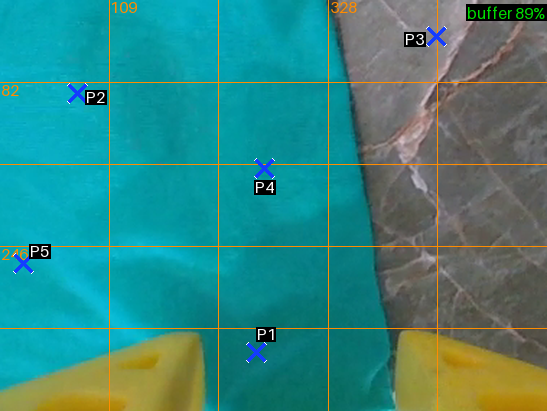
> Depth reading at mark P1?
about 0.11 metres
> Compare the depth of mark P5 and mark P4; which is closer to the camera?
mark P4
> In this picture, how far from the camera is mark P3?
about 0.09 metres
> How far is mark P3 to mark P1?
about 0.07 metres
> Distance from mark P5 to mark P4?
about 0.06 metres
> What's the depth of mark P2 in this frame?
about 0.12 metres
